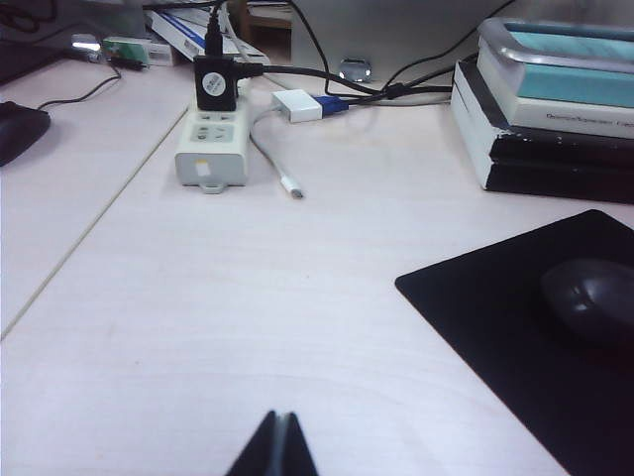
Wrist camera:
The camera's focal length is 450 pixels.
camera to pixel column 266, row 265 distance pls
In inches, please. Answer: 12.2
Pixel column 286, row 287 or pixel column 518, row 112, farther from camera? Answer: pixel column 518, row 112
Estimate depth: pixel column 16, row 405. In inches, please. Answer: 8.6
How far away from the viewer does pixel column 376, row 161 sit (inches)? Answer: 17.3
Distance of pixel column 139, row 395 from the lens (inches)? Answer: 9.0
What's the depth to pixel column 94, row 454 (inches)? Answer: 8.0
